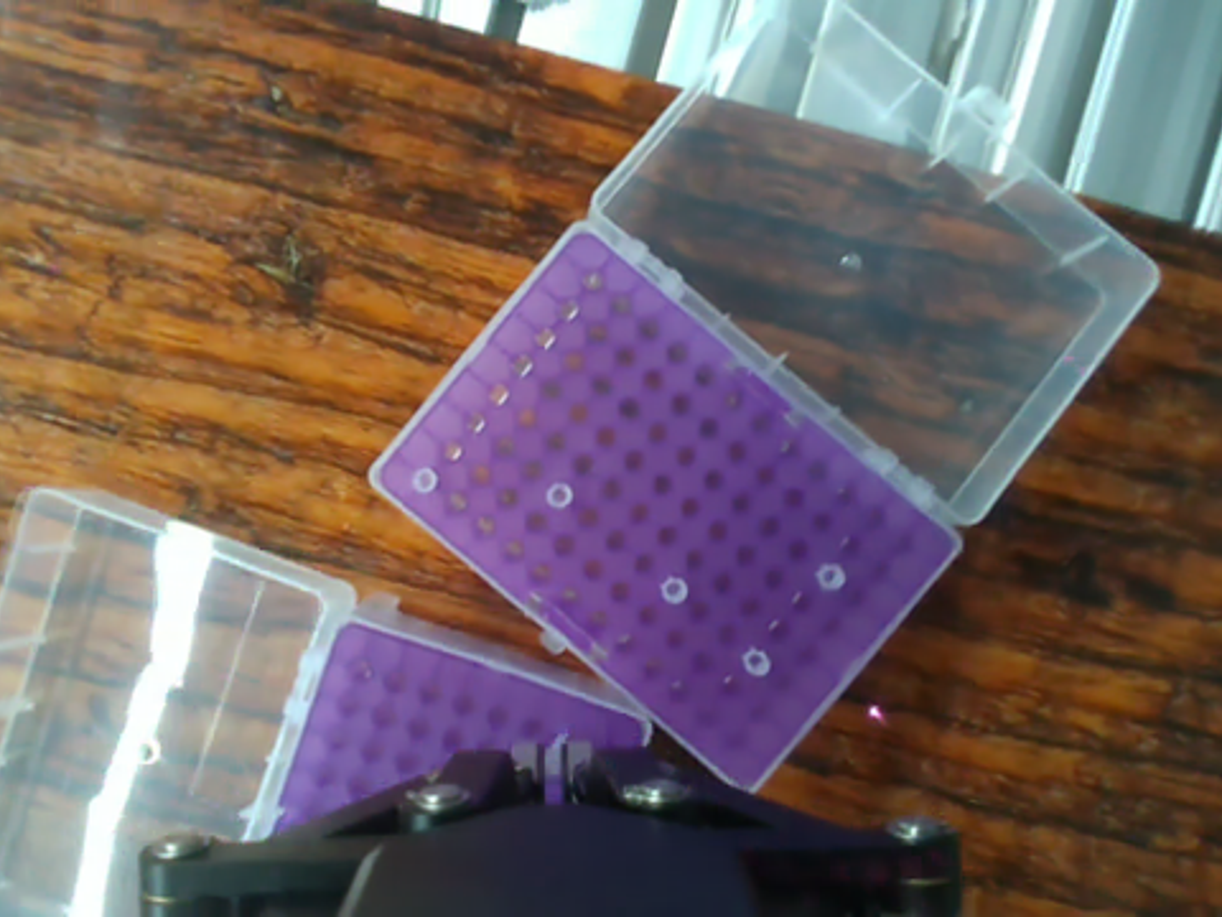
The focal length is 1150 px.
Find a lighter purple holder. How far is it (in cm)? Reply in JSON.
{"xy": [663, 510], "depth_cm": 27.8}
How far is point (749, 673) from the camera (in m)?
0.28
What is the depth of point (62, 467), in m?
0.32
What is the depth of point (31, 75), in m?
0.32
